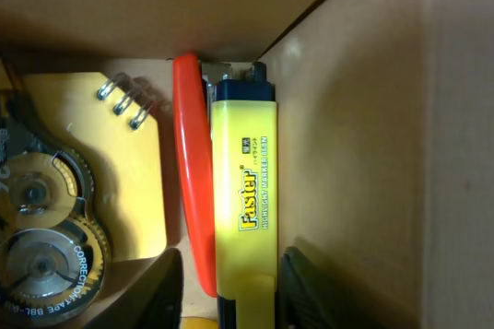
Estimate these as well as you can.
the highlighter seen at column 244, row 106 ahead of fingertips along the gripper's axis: 1.5 in.
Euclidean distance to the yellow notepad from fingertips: 2.6 in.
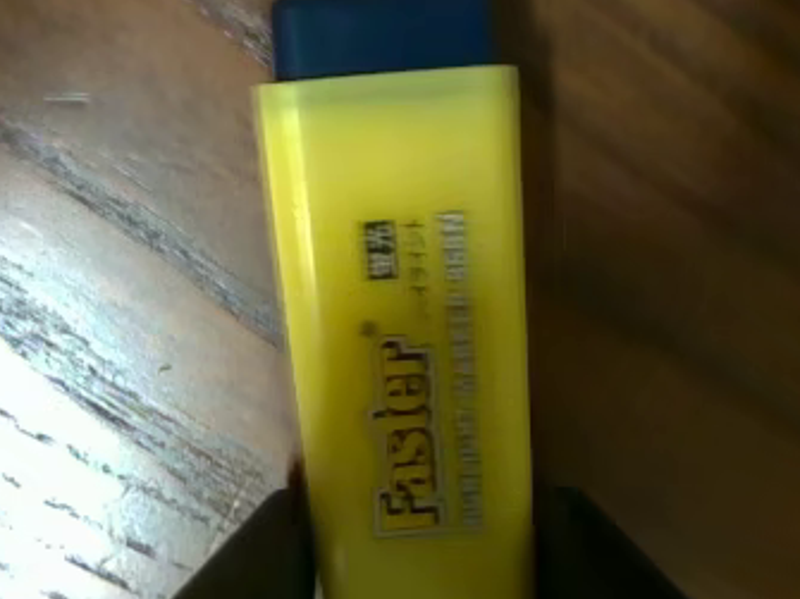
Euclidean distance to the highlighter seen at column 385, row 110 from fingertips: 2.1 in.
